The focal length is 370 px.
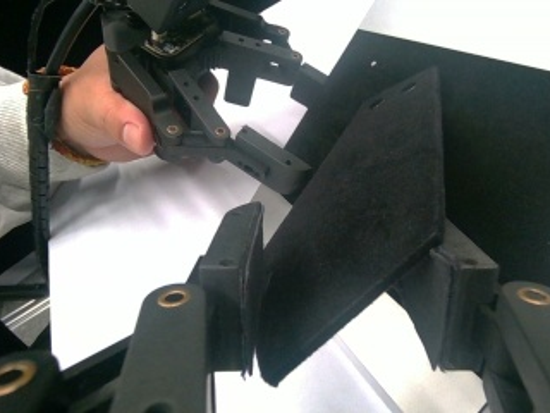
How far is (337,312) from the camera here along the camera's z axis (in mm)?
75

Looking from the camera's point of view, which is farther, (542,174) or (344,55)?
(344,55)

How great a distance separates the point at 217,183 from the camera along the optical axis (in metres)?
0.27

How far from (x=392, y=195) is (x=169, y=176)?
0.771ft

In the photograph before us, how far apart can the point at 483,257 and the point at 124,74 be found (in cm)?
18.8

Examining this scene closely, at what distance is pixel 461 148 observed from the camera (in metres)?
0.14

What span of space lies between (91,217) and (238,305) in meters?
0.26

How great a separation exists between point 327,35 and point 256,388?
0.34 metres

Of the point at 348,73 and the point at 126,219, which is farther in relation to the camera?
the point at 126,219

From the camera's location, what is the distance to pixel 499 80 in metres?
0.13

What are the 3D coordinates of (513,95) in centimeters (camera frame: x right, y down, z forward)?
(8.4, -3.9, 12.5)

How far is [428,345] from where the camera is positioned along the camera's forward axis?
0.07 metres

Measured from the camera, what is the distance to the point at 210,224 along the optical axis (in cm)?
24.4

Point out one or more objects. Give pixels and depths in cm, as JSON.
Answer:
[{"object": "black felt-faced panel", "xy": [365, 198], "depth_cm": 10.0}]

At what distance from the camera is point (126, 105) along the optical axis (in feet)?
0.68

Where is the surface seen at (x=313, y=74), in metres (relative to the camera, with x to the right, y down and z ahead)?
(0.024, -0.080, 0.227)

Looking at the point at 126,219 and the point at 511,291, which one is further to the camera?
the point at 126,219

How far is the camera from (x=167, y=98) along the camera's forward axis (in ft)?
0.64
